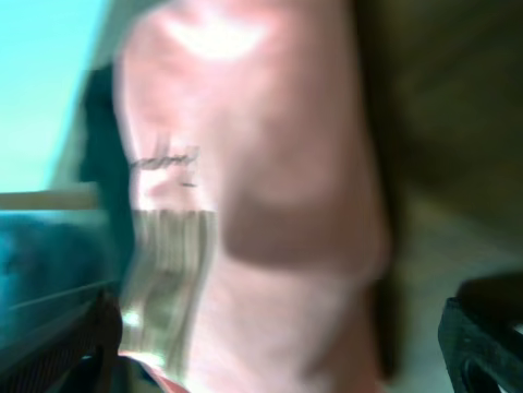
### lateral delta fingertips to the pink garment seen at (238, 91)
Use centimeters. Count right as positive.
-1.6

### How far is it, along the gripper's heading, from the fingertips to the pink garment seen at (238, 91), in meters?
0.053

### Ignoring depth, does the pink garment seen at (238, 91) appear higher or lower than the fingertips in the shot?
higher

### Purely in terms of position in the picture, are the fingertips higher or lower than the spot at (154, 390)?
higher

